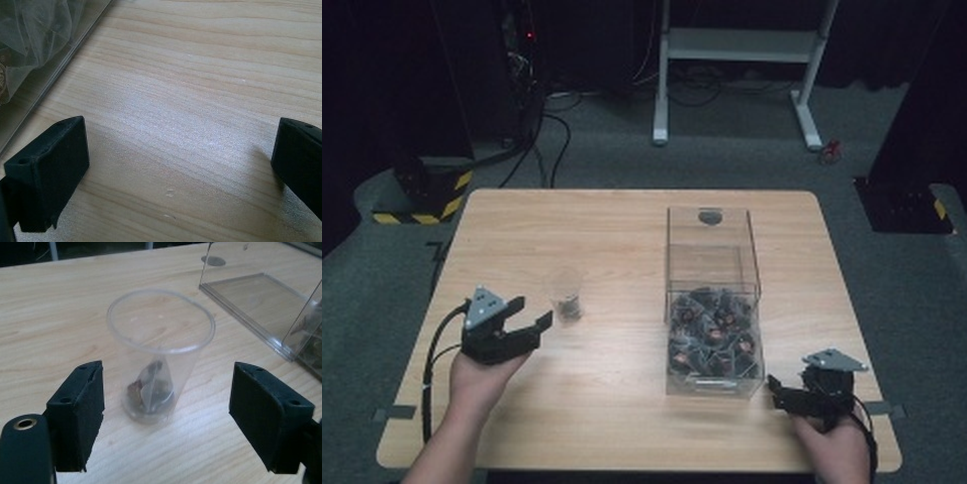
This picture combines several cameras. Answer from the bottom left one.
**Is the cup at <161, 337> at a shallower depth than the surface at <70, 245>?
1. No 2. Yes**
2. Yes

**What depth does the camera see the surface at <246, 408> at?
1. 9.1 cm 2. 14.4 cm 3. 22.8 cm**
1. 9.1 cm

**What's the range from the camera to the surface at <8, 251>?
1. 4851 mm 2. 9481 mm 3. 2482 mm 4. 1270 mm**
4. 1270 mm

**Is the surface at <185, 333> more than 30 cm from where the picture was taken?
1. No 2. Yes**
1. No

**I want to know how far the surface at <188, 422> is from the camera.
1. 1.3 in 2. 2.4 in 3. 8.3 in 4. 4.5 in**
3. 8.3 in

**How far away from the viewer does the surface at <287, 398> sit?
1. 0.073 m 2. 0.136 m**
1. 0.073 m

